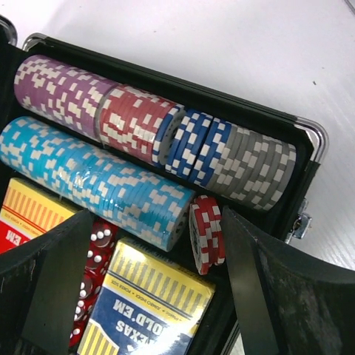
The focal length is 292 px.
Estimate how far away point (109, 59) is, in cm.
17.9
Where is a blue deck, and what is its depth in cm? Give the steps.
Pixel: (147, 311)
Opposite edges: (99, 295), (197, 331)
Size in pixels = √((197 − 99)² + (331 − 295)²) = 104 px
Physical size ≈ 6.6 cm
Depth = focal length × physical size / size in pixels = 292 × 6.6 / 104 = 18.5 cm
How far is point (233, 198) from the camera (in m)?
0.155
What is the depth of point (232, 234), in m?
0.124
